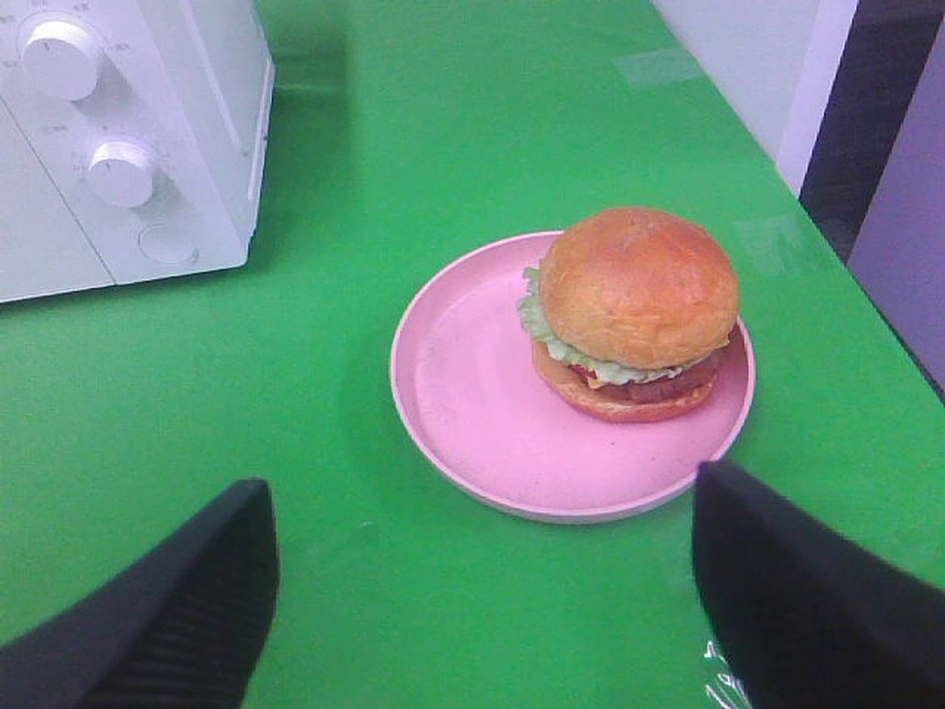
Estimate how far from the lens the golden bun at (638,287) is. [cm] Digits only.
36.9
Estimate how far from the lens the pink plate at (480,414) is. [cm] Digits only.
43.4
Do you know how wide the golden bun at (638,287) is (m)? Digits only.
0.102
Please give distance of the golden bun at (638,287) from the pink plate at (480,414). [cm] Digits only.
12.4
